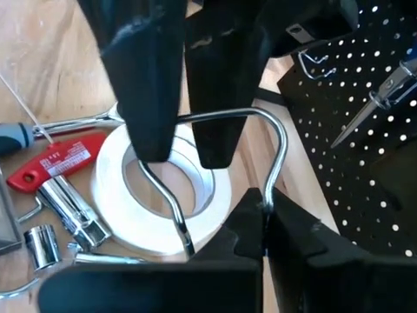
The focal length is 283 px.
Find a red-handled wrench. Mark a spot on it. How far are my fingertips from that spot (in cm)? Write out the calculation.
Where the fingertips would meet: at (260, 204), depth ~ 10.9 cm
Red-handled wrench: at (55, 161), depth ~ 20.7 cm
Ahead = object depth - fingertip depth = 20.7 - 10.9 = 9.8 cm
Right of the fingertips ~ -14.1 cm
Down from the fingertips ~ -1.4 cm
Straight-line distance = sqrt(ahead**2 + right**2 + down**2) = sqrt(9.8**2 + (-14.1)**2 + (-1.4)**2) = 17.2 cm
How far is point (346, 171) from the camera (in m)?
0.339
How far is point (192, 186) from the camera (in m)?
0.282
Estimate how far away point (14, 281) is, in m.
0.171
